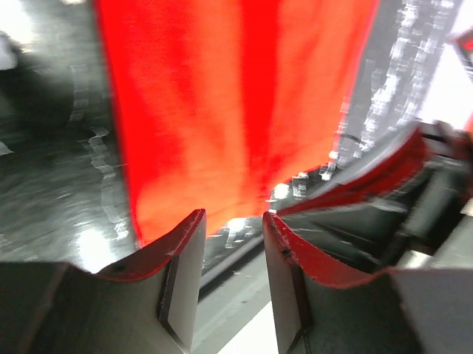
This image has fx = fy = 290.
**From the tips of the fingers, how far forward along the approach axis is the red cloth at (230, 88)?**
75 mm

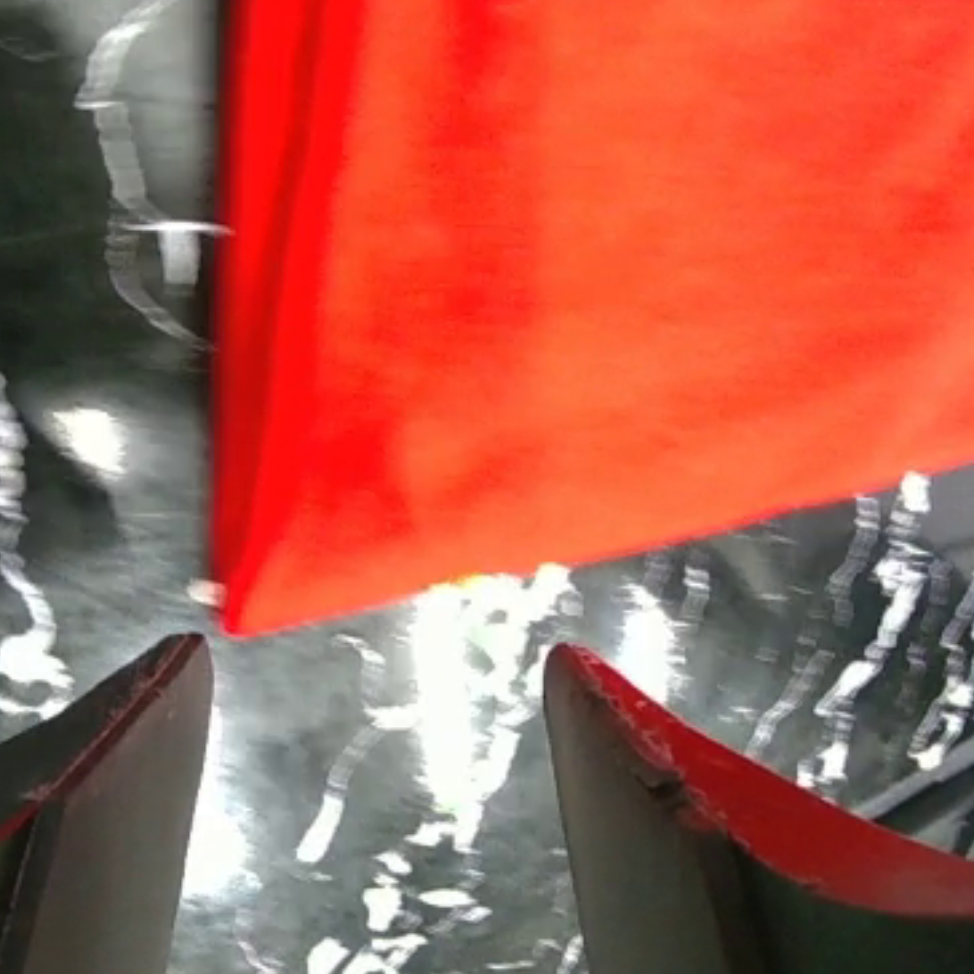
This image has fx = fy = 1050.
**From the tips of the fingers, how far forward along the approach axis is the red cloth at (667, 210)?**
69 mm

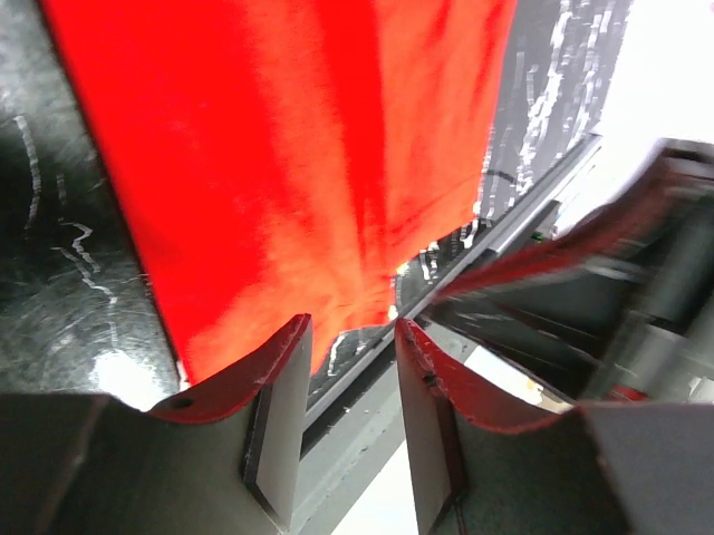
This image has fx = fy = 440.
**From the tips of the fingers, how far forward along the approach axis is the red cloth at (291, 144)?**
55 mm

